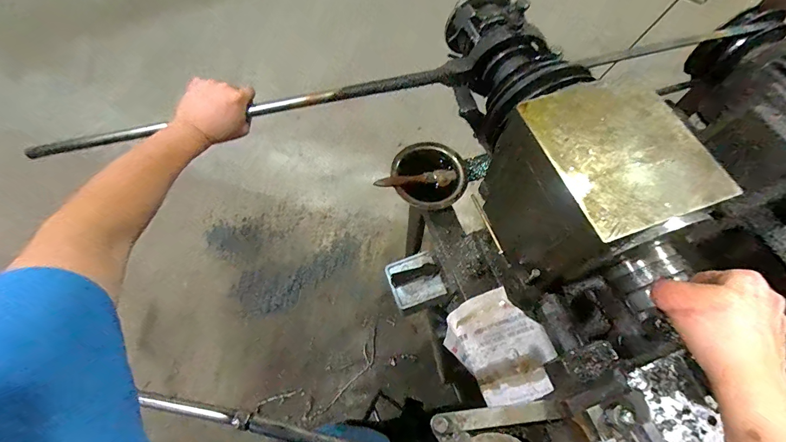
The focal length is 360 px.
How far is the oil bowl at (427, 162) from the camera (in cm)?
64.7
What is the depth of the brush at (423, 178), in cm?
64.0
